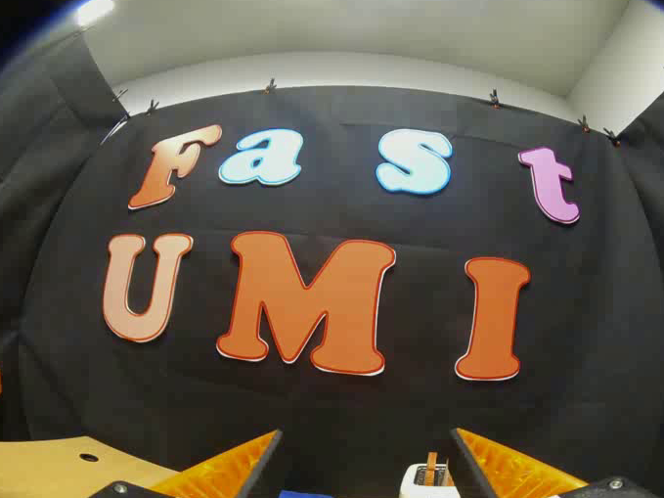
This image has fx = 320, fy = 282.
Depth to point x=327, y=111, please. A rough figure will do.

The camera is 92 cm from point x=327, y=111.

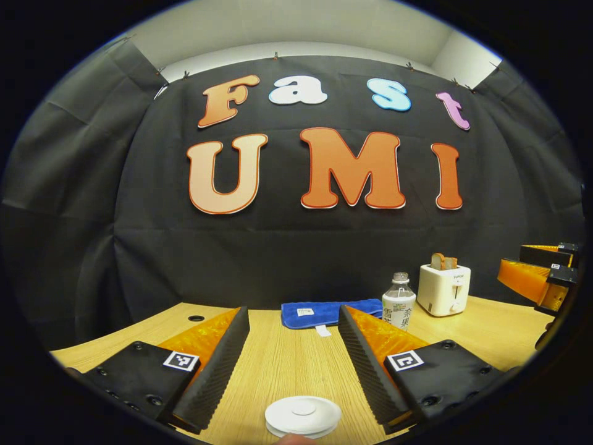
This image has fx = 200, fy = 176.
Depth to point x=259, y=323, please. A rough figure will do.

The camera is 56 cm from point x=259, y=323.

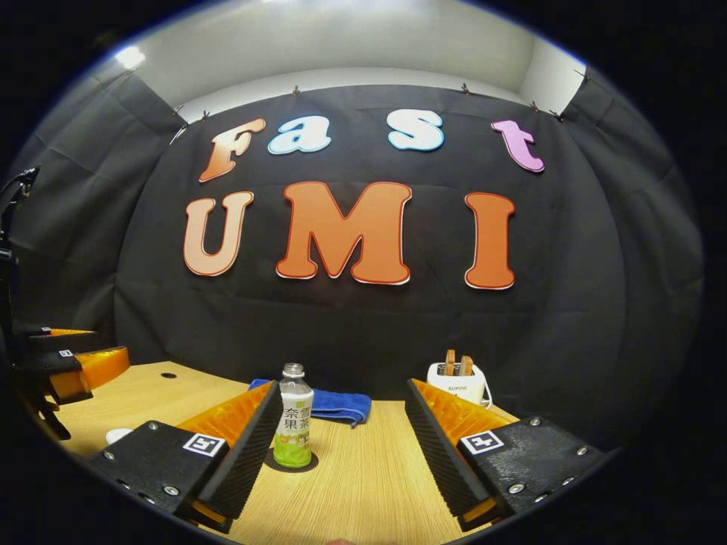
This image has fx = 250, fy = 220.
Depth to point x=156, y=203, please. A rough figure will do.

The camera is 70 cm from point x=156, y=203.

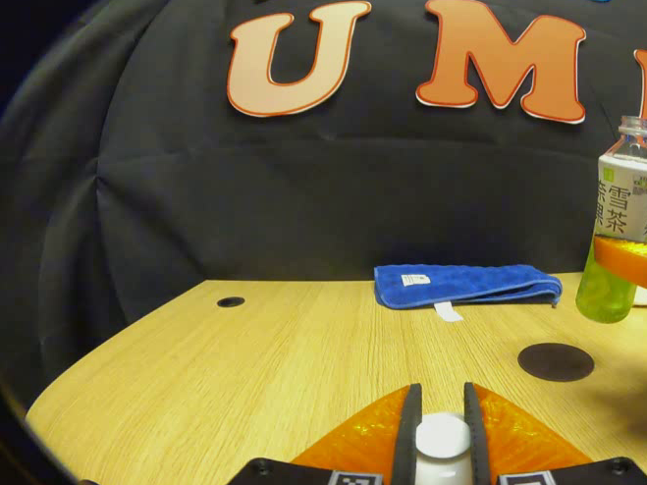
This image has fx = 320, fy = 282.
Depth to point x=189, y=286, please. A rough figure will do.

The camera is 78 cm from point x=189, y=286.

